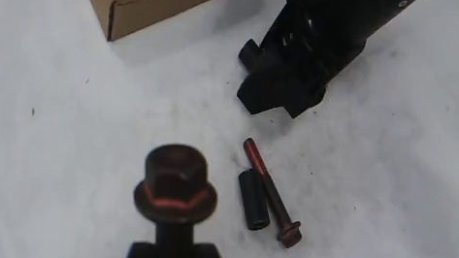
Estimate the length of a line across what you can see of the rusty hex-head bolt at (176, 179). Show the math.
Actual span ~ 1.7 cm
Edge pixels: (176, 145), (176, 223)
Span in the image = 223 - 145 = 78 px
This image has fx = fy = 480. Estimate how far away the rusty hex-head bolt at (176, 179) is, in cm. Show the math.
Distance = focal length * actual span / span in the image = 480 * 1.7 / 78 = 10.5 cm
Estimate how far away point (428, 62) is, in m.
0.44
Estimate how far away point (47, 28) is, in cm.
39.1
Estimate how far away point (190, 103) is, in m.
0.39
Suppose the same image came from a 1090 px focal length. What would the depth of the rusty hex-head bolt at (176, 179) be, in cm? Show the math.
Distance = focal length * actual span / span in the image = 1090 * 1.7 / 78 = 23.8 cm
